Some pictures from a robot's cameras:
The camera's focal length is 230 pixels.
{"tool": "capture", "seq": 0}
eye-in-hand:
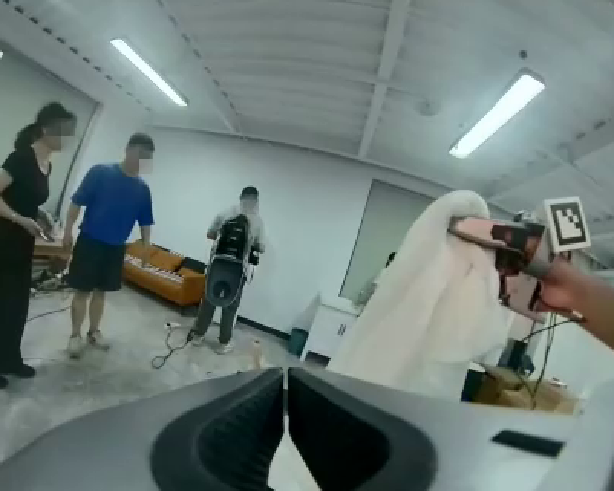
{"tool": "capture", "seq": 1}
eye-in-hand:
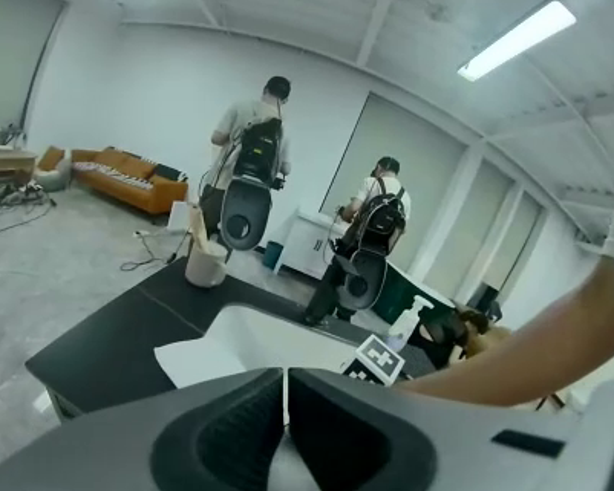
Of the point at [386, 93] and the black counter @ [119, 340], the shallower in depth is the black counter @ [119, 340].
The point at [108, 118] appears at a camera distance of 8.4 ft.
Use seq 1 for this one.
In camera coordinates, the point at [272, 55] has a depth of 8.1 ft.
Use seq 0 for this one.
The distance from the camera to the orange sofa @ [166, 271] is 9.4 ft.
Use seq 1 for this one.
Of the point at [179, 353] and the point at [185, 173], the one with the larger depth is the point at [185, 173].
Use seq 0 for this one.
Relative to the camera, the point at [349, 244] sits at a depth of 10.5 ft.
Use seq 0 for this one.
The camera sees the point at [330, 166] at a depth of 10.6 ft.
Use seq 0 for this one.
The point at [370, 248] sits 10.5 ft from the camera.
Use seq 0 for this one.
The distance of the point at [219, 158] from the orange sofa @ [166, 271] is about 6.3 ft.
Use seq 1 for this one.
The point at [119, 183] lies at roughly 7.4 ft from the camera.
